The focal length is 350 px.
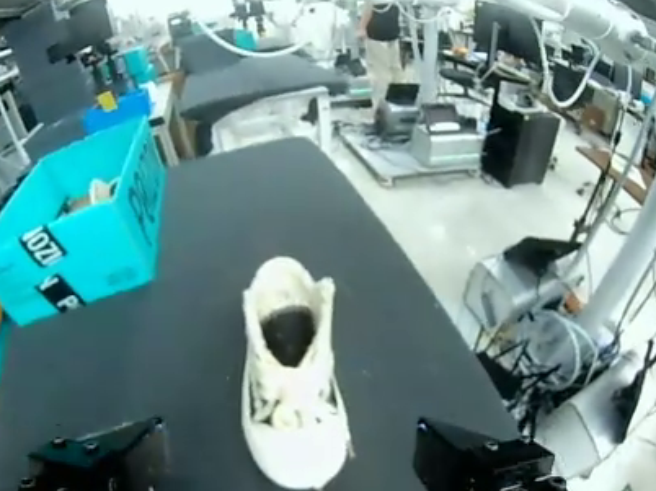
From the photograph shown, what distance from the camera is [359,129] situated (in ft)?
8.303

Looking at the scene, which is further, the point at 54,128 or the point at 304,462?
the point at 54,128

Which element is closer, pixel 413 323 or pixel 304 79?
pixel 413 323

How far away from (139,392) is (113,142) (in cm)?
59.5

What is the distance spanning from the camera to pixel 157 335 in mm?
401

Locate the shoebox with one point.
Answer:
(85,238)

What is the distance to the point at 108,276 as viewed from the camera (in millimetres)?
431

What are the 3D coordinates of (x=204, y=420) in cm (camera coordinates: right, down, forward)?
(-12.9, 18.3, 31.5)

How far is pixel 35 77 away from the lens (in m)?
1.082

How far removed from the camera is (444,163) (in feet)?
6.745

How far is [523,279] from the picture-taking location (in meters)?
1.038

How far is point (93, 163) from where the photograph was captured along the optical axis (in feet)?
2.188

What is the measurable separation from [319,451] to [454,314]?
1.078 meters

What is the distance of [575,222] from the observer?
3.651ft

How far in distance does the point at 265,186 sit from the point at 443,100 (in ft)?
6.178

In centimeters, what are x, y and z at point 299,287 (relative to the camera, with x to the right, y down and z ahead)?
(-3.3, 4.9, 39.6)

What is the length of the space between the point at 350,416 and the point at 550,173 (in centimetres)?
279.9

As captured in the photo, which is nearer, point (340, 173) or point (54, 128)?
point (340, 173)
